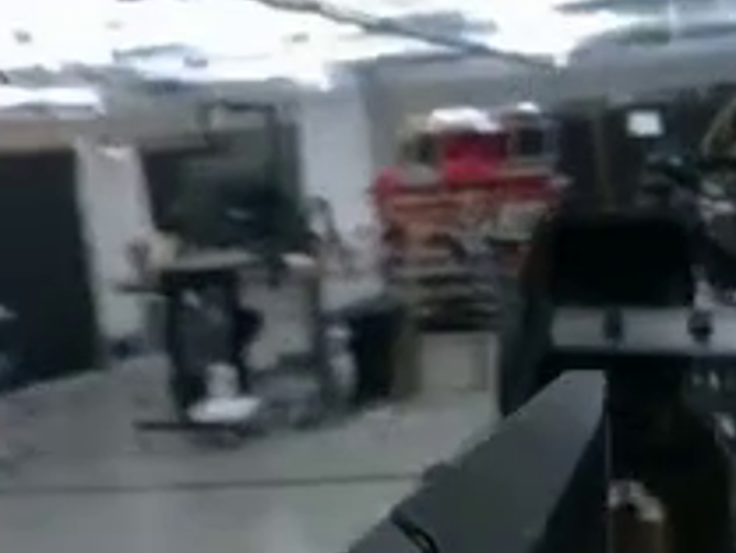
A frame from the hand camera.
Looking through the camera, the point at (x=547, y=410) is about 0.09 m away.
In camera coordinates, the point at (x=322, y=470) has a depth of 5.26 m.
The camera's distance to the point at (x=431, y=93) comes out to 5.69 m.
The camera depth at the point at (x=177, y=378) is 6.10 m.
